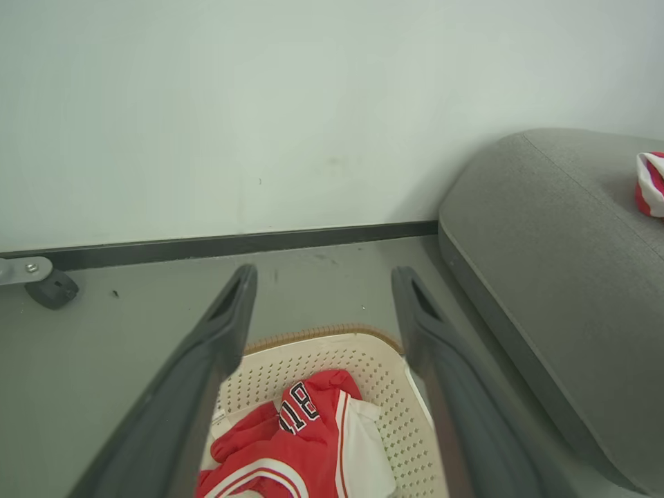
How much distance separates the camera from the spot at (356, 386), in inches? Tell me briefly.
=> Seen from the camera, the spot at (356, 386) lies at a depth of 19.3 inches.
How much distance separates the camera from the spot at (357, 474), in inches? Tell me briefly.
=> Seen from the camera, the spot at (357, 474) lies at a depth of 16.6 inches.
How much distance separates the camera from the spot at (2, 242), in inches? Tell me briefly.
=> Seen from the camera, the spot at (2, 242) lies at a depth of 17.7 inches.
